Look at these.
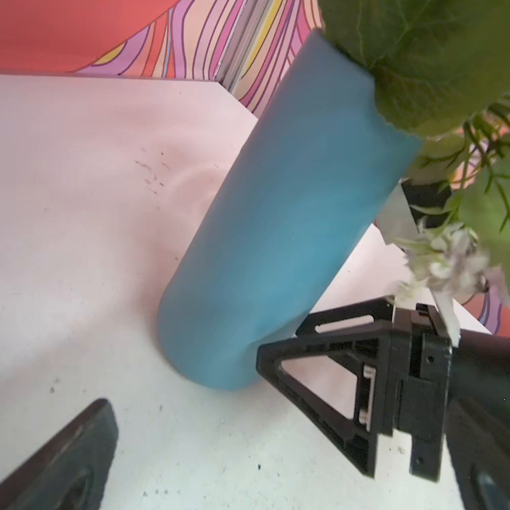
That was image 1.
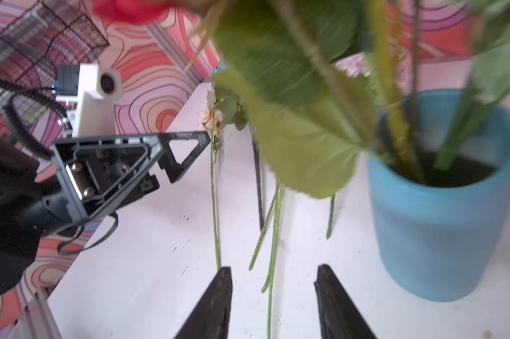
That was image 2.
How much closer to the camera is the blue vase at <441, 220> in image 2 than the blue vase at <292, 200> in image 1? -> 44 mm
